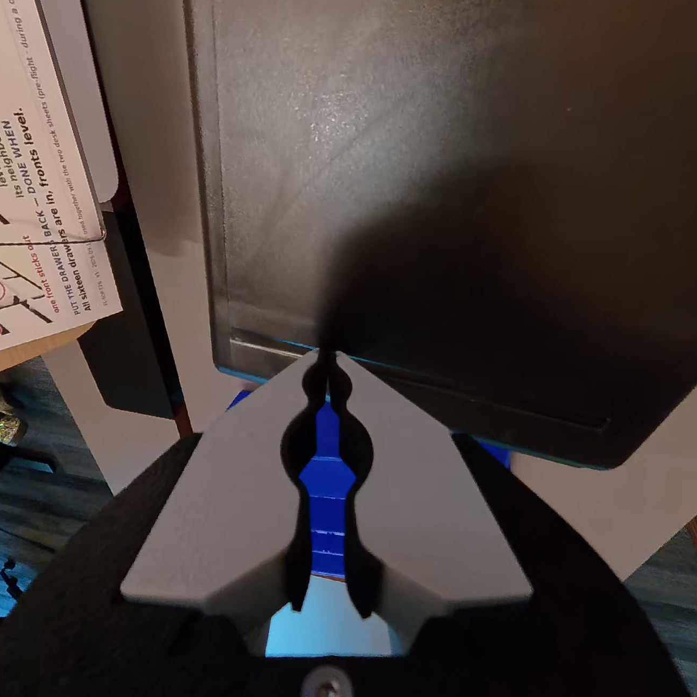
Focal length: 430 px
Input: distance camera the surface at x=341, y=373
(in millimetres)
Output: about 122 millimetres
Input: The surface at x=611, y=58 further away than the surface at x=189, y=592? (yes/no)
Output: yes
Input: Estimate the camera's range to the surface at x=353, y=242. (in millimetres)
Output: about 129 millimetres
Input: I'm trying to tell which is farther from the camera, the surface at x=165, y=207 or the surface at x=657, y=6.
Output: the surface at x=165, y=207
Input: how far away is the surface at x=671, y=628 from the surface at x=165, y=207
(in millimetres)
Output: about 2597 millimetres
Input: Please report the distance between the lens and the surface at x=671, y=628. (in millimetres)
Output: about 1861 millimetres
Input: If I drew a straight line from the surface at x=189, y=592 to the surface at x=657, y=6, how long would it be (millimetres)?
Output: about 133 millimetres
